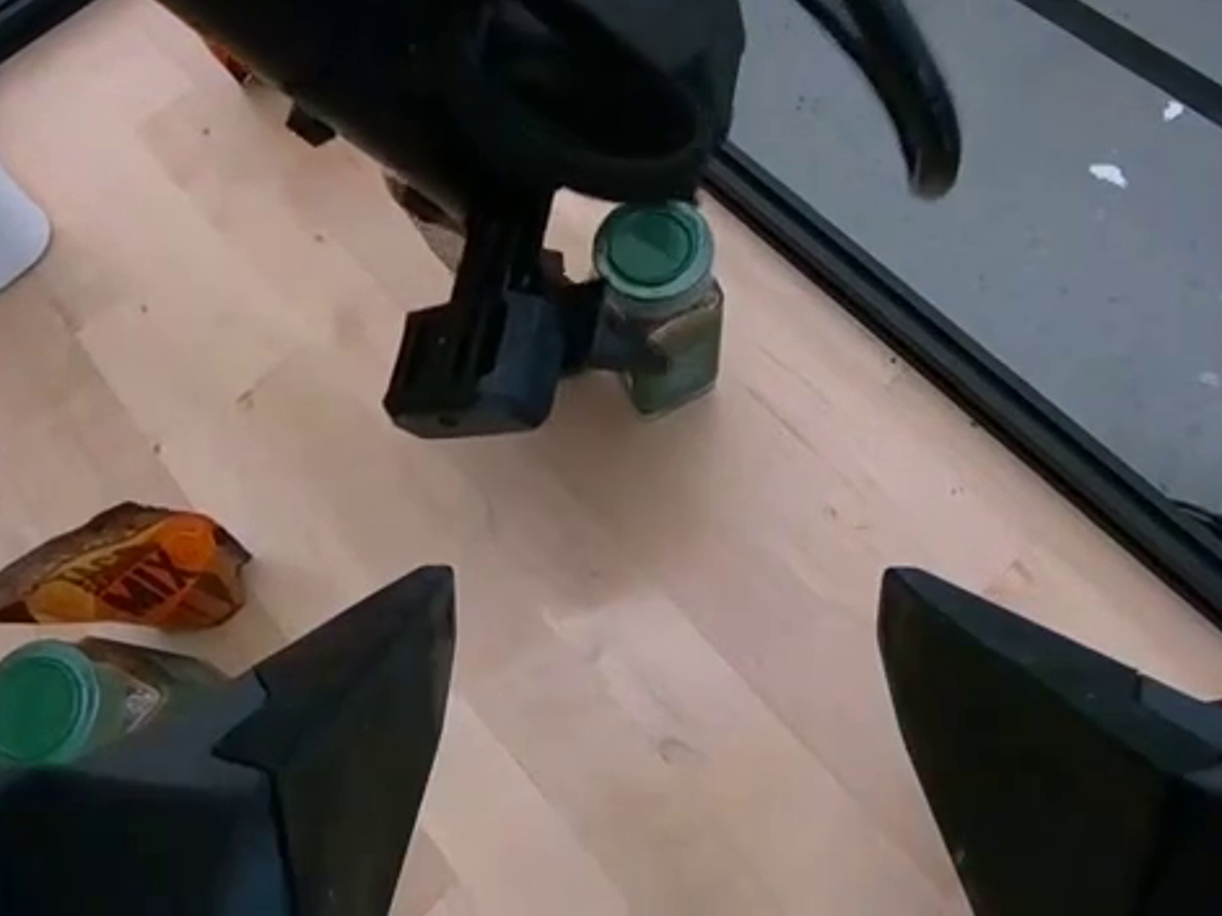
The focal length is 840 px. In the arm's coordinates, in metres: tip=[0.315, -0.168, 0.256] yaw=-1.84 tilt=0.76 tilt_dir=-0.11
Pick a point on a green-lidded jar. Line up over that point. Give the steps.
Green-lidded jar: pixel (68, 696)
Where the gripper would land: (709, 730)
Error right in the image ≈ -0.206 m
Error up in the image ≈ 0.004 m
Image right, in the arm's axes = (cos(yaw), sin(yaw)) = (cos(-1.84), sin(-1.84)) = (-0.266, -0.964)
Image up, in the arm's axes = (-sin(yaw), cos(yaw)) = (0.964, -0.266)
Move = error right × image right + error up × image up = -0.206 × (-0.266, -0.964) + 0.004 × (0.964, -0.266) = (0.059, 0.198) m
New position = tip + move = (0.315, -0.168) + (0.059, 0.198) = (0.374, 0.030) m
Distance to move = √(0.059² + 0.198²) = 0.207 m
Already lined up (within 0.02 m)? 0.207 ≥ 0.02, so no
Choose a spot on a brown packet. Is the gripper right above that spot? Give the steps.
Brown packet: pixel (143, 566)
Where the gripper would land: (709, 730)
Error right in the image ≈ -0.224 m
Error up in the image ≈ 0.061 m
Image right, in the arm's axes = (cos(yaw), sin(yaw)) = (cos(-1.84), sin(-1.84)) = (-0.266, -0.964)
Image up, in the arm's axes = (-sin(yaw), cos(yaw)) = (0.964, -0.266)
Move = error right × image right + error up × image up = -0.224 × (-0.266, -0.964) + 0.061 × (0.964, -0.266) = (0.118, 0.200) m
New position = tip + move = (0.315, -0.168) + (0.118, 0.200) = (0.433, 0.032) m
Distance to move = √(0.118² + 0.200²) = 0.232 m
Lined up (within 0.02 m)? 0.232 ≥ 0.02, so no
